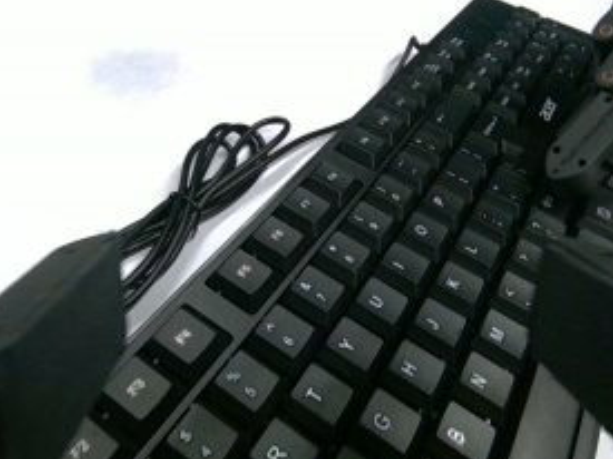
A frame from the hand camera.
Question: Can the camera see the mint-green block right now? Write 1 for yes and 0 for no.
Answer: 0

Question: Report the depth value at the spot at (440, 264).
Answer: It's 17.7 cm away.

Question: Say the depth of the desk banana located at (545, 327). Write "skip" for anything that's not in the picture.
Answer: skip

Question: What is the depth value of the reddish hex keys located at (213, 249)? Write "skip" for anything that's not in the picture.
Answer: skip

